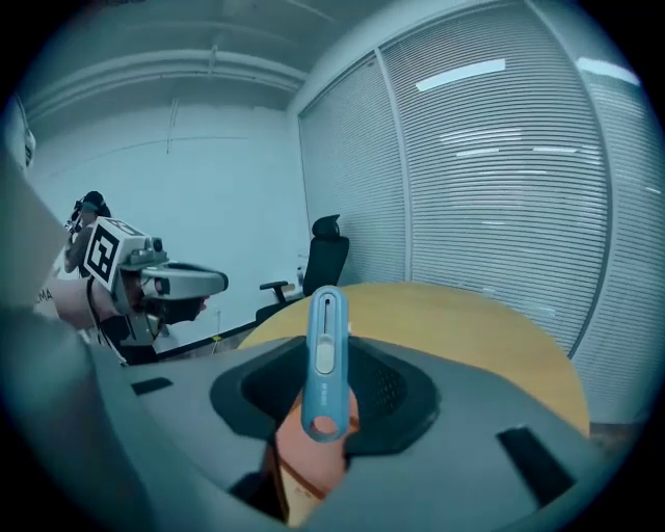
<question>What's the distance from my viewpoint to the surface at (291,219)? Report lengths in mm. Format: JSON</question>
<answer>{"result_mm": 1821}</answer>
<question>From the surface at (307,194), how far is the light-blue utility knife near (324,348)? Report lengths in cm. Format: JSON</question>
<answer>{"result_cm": 173.2}</answer>
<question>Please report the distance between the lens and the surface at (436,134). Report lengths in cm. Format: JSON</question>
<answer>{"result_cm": 59.8}</answer>
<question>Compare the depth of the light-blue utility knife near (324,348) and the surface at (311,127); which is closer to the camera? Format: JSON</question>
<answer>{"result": "light-blue utility knife near (324,348)"}</answer>
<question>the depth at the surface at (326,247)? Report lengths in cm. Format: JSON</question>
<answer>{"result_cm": 118.4}</answer>
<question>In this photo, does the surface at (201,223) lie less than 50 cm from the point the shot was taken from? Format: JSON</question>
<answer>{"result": false}</answer>
